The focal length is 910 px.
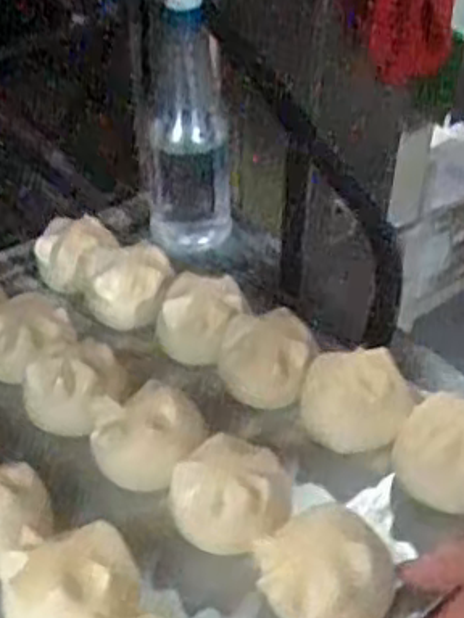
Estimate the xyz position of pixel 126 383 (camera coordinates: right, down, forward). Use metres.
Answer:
(-0.069, 0.050, 0.594)

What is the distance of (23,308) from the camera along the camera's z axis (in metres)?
0.649

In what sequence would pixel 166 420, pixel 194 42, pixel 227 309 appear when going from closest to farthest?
pixel 166 420, pixel 227 309, pixel 194 42

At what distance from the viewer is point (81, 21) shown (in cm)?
75.9

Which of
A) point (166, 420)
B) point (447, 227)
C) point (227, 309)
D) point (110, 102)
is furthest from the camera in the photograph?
point (447, 227)

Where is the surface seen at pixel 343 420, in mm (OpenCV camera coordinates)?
(65, 65, 521)

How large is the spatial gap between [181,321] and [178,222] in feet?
0.670

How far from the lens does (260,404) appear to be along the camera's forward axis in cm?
57.4

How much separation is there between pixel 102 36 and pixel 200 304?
0.853ft

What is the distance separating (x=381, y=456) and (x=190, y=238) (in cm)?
33.5

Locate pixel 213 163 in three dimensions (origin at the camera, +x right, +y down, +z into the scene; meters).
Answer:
(-0.016, -0.124, 0.794)

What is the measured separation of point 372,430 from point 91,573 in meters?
0.186

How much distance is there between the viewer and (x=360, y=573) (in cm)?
41.0

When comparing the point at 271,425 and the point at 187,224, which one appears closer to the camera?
the point at 271,425

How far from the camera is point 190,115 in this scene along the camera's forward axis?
2.442ft

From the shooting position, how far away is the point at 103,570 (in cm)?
42.6

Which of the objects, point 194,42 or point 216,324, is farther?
point 194,42

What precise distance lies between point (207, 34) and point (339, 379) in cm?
31.2

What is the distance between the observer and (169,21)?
69.7cm

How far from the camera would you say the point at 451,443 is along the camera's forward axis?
1.580 feet

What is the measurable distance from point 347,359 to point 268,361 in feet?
0.161

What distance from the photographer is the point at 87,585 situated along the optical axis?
41.8cm

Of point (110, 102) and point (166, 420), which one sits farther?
point (110, 102)
